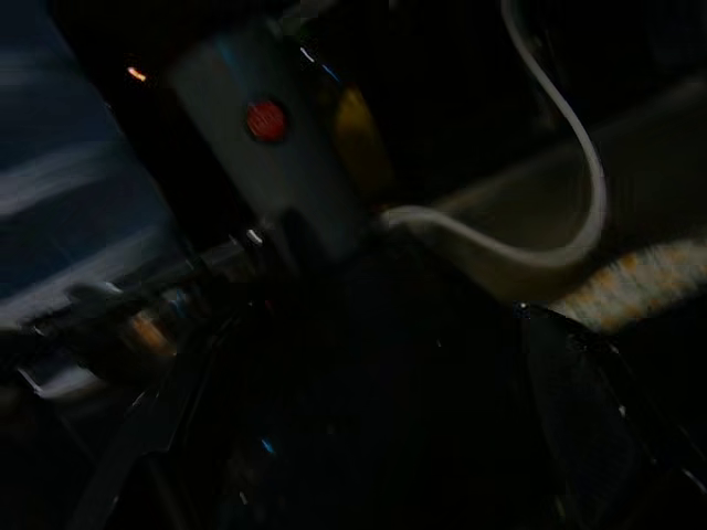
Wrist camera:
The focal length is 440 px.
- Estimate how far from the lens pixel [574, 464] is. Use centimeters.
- 8.1 centimeters or so.
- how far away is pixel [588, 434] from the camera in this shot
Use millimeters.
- Close to 77 millimeters.
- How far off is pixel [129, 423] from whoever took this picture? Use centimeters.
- It's 6.9 centimeters away.
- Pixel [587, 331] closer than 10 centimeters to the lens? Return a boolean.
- True
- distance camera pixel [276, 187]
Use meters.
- That's 0.418 meters.
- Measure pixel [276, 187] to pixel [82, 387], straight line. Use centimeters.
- My estimate is 29.3 centimeters.
